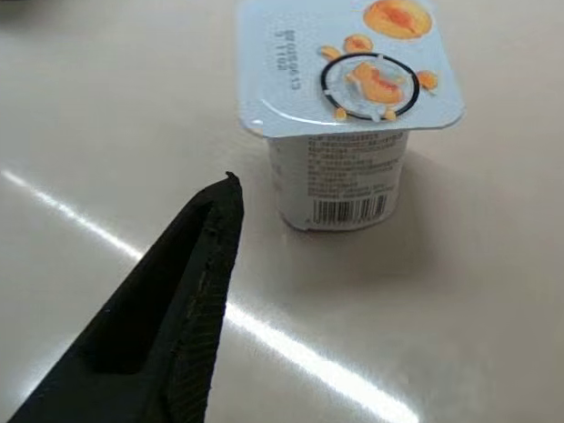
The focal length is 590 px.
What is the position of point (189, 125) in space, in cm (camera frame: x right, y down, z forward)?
(-3.8, -3.7, 26.6)

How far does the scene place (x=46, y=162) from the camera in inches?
10.29

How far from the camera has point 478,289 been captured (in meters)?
0.203

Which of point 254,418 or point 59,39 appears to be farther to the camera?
point 59,39

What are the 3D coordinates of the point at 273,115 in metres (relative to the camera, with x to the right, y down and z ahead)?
(-0.002, -0.028, 0.179)

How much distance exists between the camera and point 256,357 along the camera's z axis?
0.654 feet

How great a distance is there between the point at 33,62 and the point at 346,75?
17.8cm

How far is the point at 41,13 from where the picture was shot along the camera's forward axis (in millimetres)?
323

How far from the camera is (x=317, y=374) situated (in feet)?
0.633

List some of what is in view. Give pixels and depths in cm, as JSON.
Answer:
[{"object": "peach-lidded cup", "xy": [340, 114], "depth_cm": 17.8}]

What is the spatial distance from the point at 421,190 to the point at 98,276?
125 mm

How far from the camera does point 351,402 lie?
186mm

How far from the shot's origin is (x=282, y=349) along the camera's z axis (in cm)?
20.0

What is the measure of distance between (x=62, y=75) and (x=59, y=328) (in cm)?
13.1

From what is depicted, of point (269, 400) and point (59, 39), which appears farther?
point (59, 39)

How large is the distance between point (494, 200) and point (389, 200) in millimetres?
45

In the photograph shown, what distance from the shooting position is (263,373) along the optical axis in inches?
7.71

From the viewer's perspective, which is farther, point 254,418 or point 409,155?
point 409,155
